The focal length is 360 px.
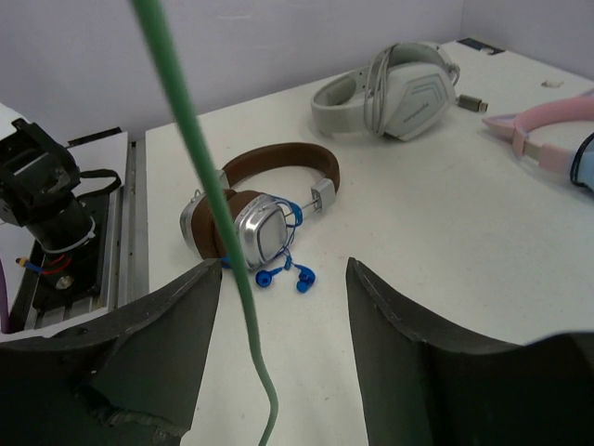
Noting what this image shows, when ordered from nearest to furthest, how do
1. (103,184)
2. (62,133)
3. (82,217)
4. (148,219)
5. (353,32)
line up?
(82,217) < (148,219) < (103,184) < (62,133) < (353,32)

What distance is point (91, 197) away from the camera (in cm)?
52.2

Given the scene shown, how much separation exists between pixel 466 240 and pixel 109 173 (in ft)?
1.440

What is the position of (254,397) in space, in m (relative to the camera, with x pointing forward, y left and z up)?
(0.290, 0.034, -0.135)

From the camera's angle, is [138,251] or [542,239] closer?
[542,239]

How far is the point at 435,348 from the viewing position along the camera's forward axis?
0.201ft

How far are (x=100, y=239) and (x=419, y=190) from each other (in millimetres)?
400

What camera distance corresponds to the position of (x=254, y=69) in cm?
70.4

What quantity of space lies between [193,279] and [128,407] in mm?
51

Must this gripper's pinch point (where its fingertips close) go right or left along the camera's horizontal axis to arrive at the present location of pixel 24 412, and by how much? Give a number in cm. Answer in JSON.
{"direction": "left", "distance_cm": 2.8}

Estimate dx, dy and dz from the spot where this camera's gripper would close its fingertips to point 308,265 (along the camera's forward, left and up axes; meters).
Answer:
(0.231, -0.018, -0.022)

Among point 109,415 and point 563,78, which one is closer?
point 109,415

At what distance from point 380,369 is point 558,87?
2.164ft

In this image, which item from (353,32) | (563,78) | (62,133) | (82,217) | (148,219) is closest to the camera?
(82,217)

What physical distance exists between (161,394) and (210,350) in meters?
0.256

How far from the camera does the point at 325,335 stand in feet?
1.046

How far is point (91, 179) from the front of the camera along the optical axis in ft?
1.797

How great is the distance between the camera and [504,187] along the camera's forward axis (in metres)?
0.420

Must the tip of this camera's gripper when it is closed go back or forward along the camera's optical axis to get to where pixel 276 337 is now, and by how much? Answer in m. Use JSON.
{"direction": "forward", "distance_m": 0.176}

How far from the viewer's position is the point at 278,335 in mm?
326

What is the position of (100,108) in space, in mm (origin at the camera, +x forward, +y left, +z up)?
(663, 362, 221)

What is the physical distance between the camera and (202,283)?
0.121 metres

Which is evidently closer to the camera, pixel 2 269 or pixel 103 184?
pixel 2 269

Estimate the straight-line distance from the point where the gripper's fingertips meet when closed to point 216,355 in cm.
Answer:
20.8

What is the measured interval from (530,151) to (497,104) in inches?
6.77

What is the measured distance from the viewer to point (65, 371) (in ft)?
0.161

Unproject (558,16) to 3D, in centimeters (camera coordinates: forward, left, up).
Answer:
(58.4, -42.3, 34.4)
